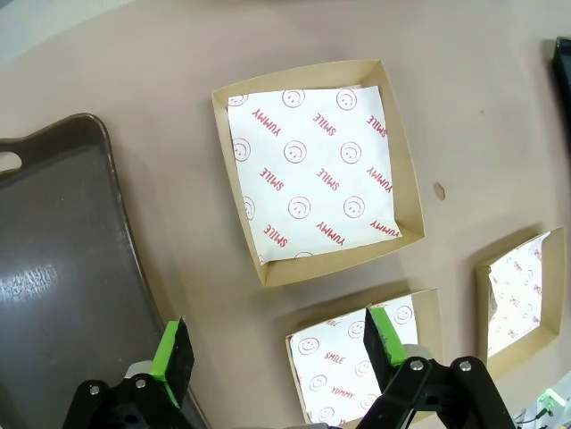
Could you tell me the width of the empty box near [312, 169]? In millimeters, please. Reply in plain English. For the empty box near [312, 169], the width is 138 millimeters.
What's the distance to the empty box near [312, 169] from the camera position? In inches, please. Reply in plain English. The estimated depth of the empty box near [312, 169] from the camera is 10.1 inches.
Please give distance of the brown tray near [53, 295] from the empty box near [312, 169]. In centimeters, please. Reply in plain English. distance from the brown tray near [53, 295] to the empty box near [312, 169] is roughly 25.4 centimeters
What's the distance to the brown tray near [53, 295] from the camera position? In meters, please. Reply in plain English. In this image, the depth of the brown tray near [53, 295] is roughly 0.236 meters.
